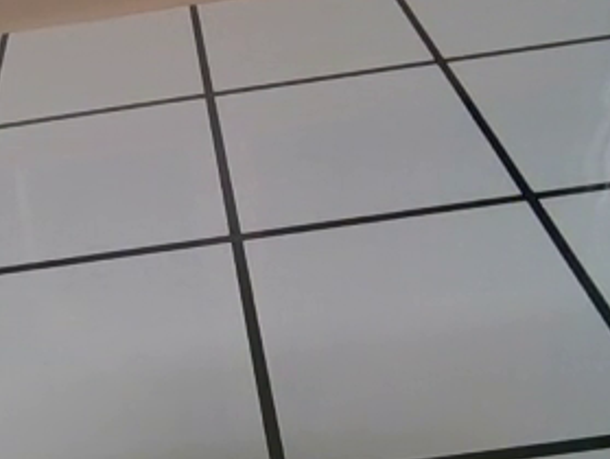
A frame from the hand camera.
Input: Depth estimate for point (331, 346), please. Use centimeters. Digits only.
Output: 25.5
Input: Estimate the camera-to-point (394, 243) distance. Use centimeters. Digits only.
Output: 29.0
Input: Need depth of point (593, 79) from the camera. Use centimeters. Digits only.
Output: 36.6
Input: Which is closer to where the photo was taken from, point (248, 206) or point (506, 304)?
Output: point (506, 304)
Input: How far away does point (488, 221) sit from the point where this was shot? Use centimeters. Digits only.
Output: 29.7
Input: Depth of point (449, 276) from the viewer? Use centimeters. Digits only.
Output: 27.7
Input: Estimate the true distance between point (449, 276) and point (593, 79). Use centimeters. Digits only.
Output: 13.5
